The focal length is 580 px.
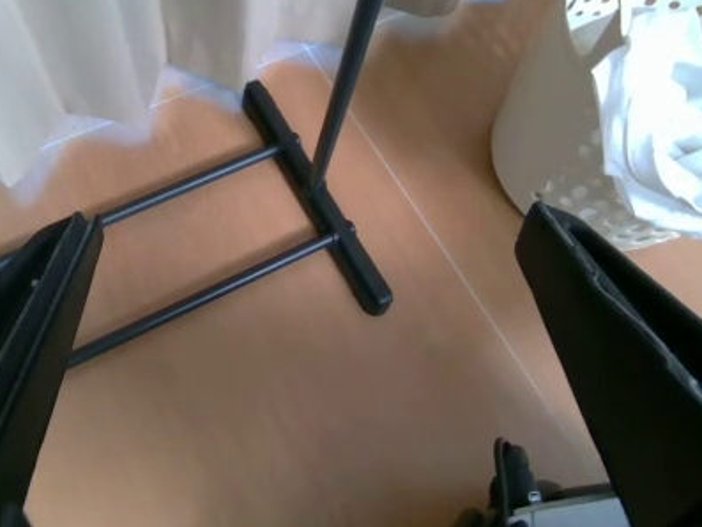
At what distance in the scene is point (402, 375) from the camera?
0.786m

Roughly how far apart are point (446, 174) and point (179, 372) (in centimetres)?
50.2

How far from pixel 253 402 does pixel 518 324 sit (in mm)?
385

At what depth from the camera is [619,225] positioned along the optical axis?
2.623 ft

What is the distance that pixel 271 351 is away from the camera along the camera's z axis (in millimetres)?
764

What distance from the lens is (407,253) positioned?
85.7 cm

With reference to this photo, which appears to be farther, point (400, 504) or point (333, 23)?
point (333, 23)

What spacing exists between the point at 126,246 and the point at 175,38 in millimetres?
313

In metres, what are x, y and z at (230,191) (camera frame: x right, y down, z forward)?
(-0.179, -0.107, 0.840)

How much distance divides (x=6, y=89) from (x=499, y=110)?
2.359ft

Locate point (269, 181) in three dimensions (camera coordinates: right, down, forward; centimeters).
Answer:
(-12.4, -12.5, 85.8)

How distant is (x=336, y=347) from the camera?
78.3cm

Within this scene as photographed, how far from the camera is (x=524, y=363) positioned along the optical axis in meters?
0.828

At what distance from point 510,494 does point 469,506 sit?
8.72 inches

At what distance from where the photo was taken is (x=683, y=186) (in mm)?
567

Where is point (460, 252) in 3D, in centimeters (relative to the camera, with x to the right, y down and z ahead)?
(15.6, -1.8, 87.5)

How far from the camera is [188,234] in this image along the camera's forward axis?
2.629ft

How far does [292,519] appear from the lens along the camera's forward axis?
0.691m

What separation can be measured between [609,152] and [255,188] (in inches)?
18.29
